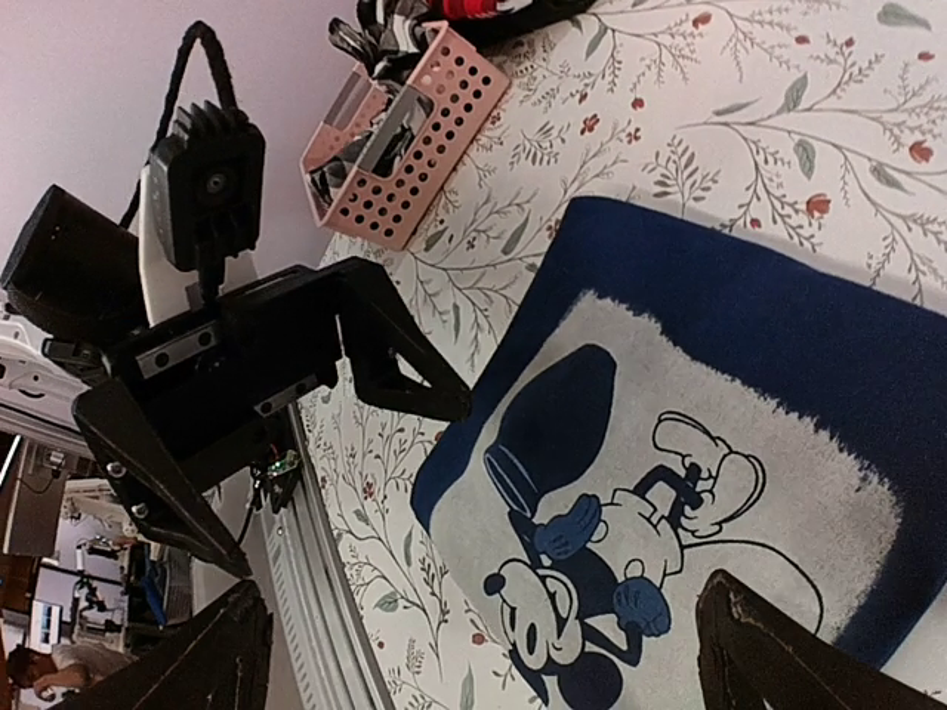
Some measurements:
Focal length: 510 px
Does the cloth near (678,369) need moving right or left to be centred horizontally in the frame?
left
What depth direction, closer to the camera or farther from it, takes the cloth near (678,369) to the pink basket near (376,207)?
farther
Looking at the picture, would you say the cloth near (678,369) is left or right of the pink basket near (376,207)?
right
I need the gripper to get away from the pink basket near (376,207). In the image, should it go down or up?
down
Answer down or up: on screen, which way is the pink basket near (376,207) from the cloth near (678,369)?
up
